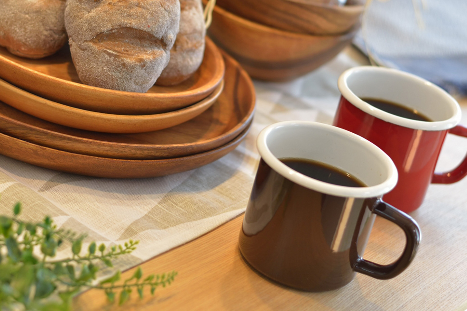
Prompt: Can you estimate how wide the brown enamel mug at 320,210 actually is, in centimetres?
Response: 9.4 cm

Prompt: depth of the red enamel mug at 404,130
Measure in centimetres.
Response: 62.1 cm

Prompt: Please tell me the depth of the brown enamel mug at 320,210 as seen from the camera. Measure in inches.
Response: 21.4 in

